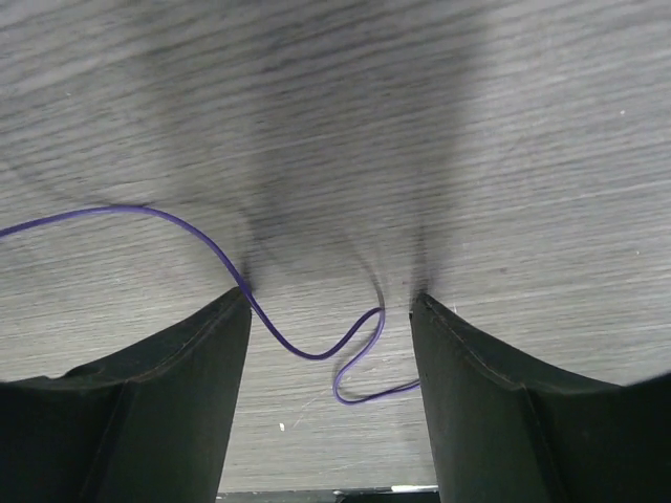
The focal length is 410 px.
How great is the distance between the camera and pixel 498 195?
0.12m

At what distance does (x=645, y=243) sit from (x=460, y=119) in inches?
2.97

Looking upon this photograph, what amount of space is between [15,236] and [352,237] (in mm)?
114

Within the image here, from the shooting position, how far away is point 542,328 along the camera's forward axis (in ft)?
0.51

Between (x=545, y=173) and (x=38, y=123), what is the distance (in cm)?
13.9

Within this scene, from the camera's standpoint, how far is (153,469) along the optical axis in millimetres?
75

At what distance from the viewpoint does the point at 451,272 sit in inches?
5.48

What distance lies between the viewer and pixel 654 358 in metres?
0.17

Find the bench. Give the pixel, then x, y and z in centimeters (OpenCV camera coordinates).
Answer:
(503, 126), at (4.2, -3.2, 10.4)

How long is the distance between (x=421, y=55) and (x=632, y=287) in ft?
0.36

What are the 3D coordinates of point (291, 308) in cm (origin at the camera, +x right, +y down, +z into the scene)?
(-1.7, 2.2, 15.5)

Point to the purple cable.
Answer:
(148, 209)

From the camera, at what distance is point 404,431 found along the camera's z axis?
218mm

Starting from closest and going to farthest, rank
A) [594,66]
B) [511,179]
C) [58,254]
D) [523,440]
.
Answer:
1. [523,440]
2. [594,66]
3. [511,179]
4. [58,254]

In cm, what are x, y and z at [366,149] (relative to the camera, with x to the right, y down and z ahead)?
(0.8, -2.7, 11.0)

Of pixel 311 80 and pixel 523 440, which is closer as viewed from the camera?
pixel 523 440

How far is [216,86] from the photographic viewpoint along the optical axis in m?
0.10

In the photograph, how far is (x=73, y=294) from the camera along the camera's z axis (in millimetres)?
157

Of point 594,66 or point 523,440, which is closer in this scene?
point 523,440
